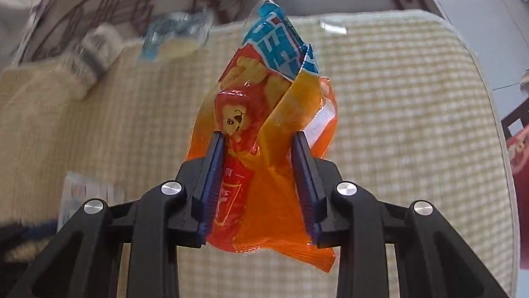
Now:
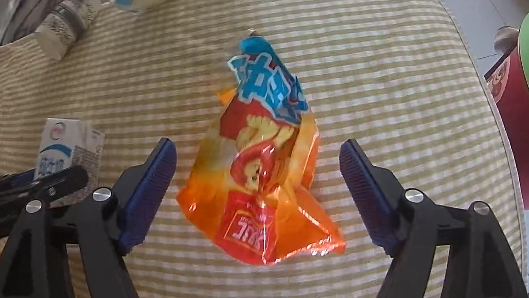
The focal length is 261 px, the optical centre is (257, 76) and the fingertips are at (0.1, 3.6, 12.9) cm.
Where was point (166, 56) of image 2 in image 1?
[191, 120]
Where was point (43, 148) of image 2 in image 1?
[67, 204]
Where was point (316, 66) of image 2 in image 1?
[347, 150]
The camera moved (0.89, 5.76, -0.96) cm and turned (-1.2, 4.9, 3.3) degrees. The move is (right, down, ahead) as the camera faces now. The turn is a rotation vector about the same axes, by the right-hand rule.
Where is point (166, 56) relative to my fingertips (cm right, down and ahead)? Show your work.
Same point in image 1: (191, 120)
Lens distortion: small
With the camera's turn undone = (191, 120) rotated by (1.2, -4.9, -3.3) degrees = (170, 120)
Shift in y = 120 - 56 = 64 px
Pixels from centre = 120 - 76 = 44 px
Depth = (focal length * move down - pixels from centre * move ahead) / shift = (261 * 5.76 - 44 * (-0.96)) / 64 = (1503.36 - (-42.24)) / 64 = 1545.6 / 64 = 24.1 cm
Right of the camera ~ -8.8 cm
Down from the camera ~ -1.9 cm
Offset = (right, down, depth) - fingertips = (-8.8, -1.9, 24.1) - (0.1, 3.6, 12.9) = (-8.9, -5.5, 11.2) cm
Between the fingers? no
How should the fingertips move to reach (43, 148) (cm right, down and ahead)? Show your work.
Same point in image 1: (67, 204)
Lens distortion: too large to triangulate
Depth by eye ~ 16.2 cm
Right of the camera ~ -18.5 cm
Down from the camera ~ 6.2 cm
Offset = (right, down, depth) - fingertips = (-18.5, 6.2, 16.2) - (0.1, 3.6, 12.9) = (-18.6, 2.6, 3.3) cm
Between the fingers? no
